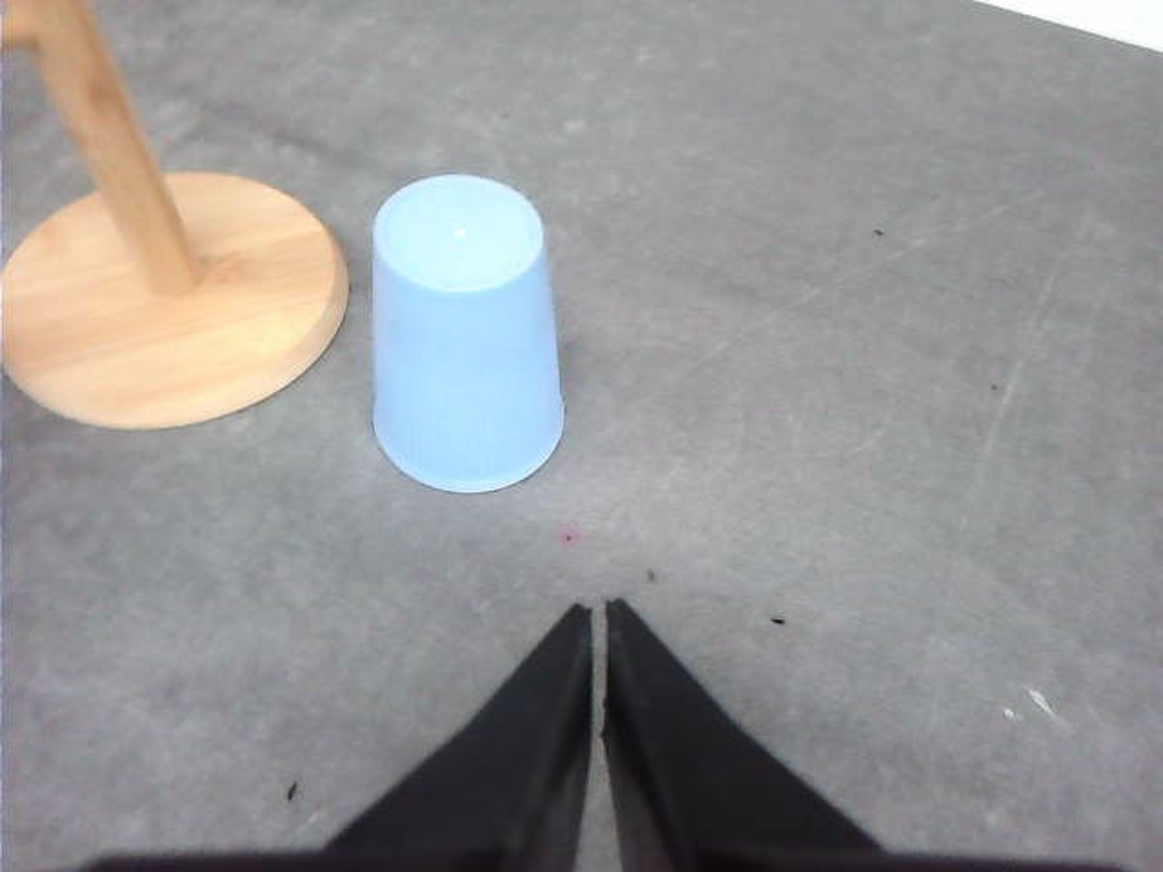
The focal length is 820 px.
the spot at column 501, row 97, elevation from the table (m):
0.000
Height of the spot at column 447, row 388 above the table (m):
0.060
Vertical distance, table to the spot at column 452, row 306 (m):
0.098
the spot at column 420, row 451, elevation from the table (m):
0.019
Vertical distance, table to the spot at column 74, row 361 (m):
0.015
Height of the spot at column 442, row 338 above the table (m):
0.084
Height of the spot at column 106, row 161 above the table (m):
0.088
